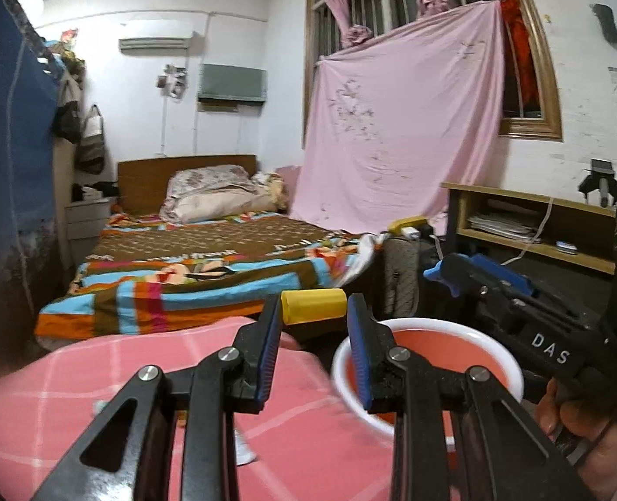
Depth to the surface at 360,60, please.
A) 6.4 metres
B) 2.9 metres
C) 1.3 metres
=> C
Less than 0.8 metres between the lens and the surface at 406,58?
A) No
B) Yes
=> A
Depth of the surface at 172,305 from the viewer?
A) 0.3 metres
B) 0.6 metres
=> B
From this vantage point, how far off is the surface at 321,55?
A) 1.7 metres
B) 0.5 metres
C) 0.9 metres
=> A
